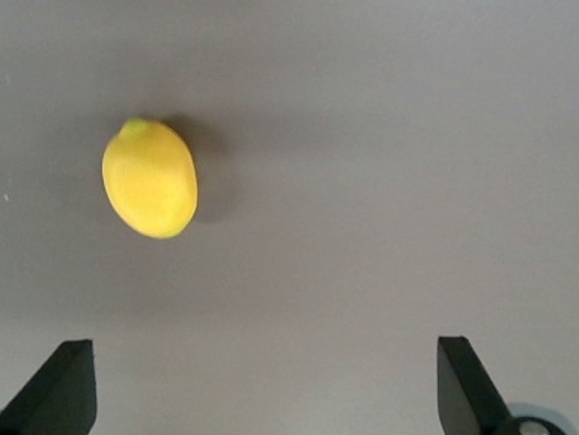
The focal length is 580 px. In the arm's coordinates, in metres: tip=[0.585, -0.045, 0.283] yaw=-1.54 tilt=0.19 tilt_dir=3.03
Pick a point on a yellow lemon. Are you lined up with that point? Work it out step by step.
Yellow lemon: pixel (148, 163)
Spot straight below the gripper: (296, 99)
Gap right in the picture ≈ -0.101 m
Gap up in the picture ≈ -0.032 m
Picture right, in the arm's axes = (cos(yaw), sin(yaw)) = (cos(-1.54), sin(-1.54)) = (0.031, -1.000)
Picture up, in the arm's axes = (-sin(yaw), cos(yaw)) = (1.000, 0.031)
Move = gap right * picture right + gap up * picture up = -0.101 * (0.031, -1.000) + (-0.032) * (1.000, 0.031) = (-0.035, 0.100) m
Goal = tip + move = (0.585, -0.045) + (-0.035, 0.100) = (0.550, 0.055) m
Distance to move = sqrt((-0.035)^2 + 0.100^2) = 0.106 m
Lined up (within 0.02 m)? 0.106 >= 0.02, so no
